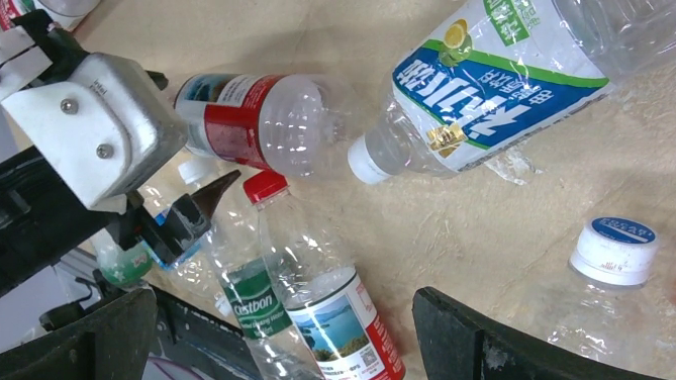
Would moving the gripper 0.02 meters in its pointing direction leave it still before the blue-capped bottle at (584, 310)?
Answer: Yes.
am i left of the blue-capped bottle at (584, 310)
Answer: Yes.
